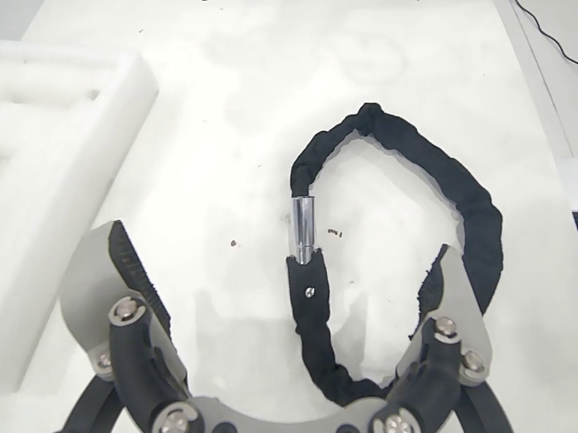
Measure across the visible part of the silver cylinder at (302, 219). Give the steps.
True size ≈ 4.7 cm
Endpoints: (301, 196), (304, 263)
Apparent size = sqrt((304 - 301)^2 + (263 - 196)^2) = 67 px
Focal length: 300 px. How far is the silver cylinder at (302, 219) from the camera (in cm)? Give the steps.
Distance from the camera = focal length * true size / apparent size = 300 * 4.7 / 67 = 21.0 cm
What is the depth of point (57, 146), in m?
0.241
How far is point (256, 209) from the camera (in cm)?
25.1
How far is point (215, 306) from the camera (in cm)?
22.1
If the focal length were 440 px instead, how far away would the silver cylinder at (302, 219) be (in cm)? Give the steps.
Distance from the camera = focal length * true size / apparent size = 440 * 4.7 / 67 = 30.9 cm
